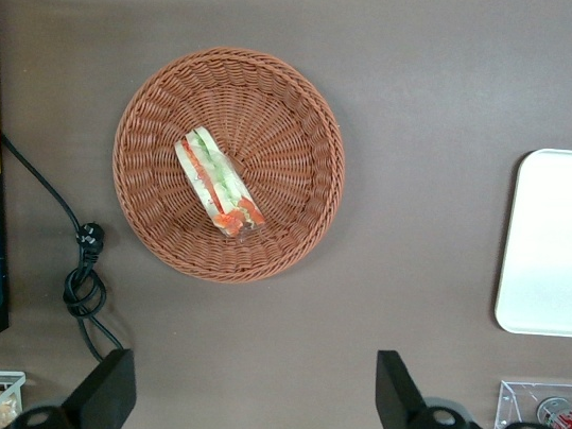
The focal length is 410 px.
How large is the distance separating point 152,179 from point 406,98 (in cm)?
36.1

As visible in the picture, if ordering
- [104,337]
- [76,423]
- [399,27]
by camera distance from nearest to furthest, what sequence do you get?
[76,423], [399,27], [104,337]

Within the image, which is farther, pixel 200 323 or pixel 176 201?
pixel 200 323

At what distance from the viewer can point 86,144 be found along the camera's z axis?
573 millimetres

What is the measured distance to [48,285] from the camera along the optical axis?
1.986 ft

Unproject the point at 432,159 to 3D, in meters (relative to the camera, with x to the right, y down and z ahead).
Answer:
(0.200, -0.075, 0.563)

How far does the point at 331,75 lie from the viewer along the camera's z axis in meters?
0.55

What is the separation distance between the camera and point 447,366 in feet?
2.00

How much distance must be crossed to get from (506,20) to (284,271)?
17.46 inches

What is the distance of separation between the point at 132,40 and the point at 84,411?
543mm

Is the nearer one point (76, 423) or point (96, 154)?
point (76, 423)

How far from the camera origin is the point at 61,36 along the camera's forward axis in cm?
55.2

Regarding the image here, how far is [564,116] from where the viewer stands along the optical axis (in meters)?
0.55

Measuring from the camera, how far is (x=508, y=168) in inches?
22.08

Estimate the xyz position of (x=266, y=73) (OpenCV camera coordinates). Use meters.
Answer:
(-0.024, -0.173, 0.511)

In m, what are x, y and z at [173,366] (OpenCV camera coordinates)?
(-0.172, 0.232, 0.622)

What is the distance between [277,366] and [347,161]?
322mm

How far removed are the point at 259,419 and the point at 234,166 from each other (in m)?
0.39

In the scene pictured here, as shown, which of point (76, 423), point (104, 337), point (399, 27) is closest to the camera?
point (76, 423)

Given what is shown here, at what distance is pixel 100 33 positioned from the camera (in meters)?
0.55

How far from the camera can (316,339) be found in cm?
60.8

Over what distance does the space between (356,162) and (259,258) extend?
186mm
